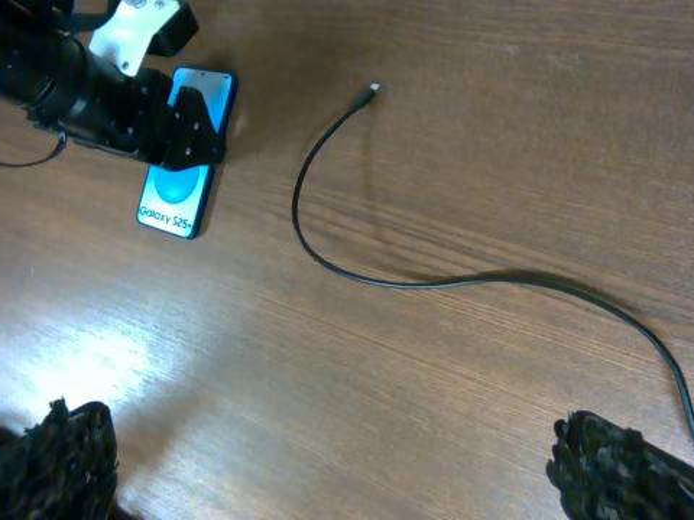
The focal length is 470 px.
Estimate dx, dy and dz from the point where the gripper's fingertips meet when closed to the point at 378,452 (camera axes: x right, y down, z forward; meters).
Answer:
(0.025, 0.115, 0.268)

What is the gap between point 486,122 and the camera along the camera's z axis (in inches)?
13.79

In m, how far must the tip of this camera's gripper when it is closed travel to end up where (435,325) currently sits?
0.268

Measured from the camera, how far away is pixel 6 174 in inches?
21.68

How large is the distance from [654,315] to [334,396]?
23.4 cm

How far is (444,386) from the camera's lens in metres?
0.348

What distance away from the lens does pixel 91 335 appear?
0.481m

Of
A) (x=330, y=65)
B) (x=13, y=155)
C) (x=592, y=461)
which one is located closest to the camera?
(x=592, y=461)

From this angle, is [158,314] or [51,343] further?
[51,343]

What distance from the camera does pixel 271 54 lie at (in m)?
0.424

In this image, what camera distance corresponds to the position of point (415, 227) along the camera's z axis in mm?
364

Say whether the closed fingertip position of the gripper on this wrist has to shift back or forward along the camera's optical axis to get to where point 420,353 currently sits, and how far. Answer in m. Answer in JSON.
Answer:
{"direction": "forward", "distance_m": 0.262}

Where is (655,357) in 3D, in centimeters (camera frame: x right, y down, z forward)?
(19.8, 6.3, 30.1)

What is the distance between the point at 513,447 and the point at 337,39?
13.84 inches

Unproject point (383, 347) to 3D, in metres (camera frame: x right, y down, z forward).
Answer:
(0.029, 0.068, 0.367)

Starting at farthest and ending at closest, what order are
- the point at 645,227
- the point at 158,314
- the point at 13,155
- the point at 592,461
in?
the point at 13,155
the point at 158,314
the point at 645,227
the point at 592,461

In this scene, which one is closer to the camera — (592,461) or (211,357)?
(592,461)

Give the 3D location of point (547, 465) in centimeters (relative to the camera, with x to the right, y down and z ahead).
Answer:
(13.6, 14.0, 31.8)

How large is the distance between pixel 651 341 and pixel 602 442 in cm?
26.1

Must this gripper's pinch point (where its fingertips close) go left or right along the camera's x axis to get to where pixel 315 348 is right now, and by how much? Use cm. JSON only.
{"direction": "left", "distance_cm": 2.5}

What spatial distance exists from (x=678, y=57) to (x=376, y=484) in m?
0.369

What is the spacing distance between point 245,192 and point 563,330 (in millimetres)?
283

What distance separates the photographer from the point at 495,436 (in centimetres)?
33.3

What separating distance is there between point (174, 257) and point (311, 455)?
22.2 centimetres

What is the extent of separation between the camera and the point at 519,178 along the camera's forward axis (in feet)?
1.111

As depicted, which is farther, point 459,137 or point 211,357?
point 211,357

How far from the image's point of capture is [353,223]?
383mm
